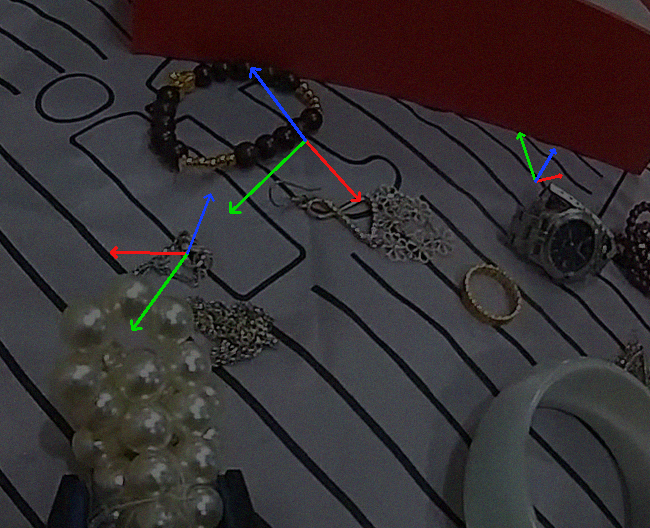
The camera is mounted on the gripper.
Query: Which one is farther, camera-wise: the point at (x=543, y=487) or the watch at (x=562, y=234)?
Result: the watch at (x=562, y=234)
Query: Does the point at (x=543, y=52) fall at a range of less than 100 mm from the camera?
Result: no
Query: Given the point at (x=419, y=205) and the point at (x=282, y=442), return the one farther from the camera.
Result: the point at (x=419, y=205)
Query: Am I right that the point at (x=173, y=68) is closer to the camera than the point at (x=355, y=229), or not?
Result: no
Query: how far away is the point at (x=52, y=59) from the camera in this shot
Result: 194 mm
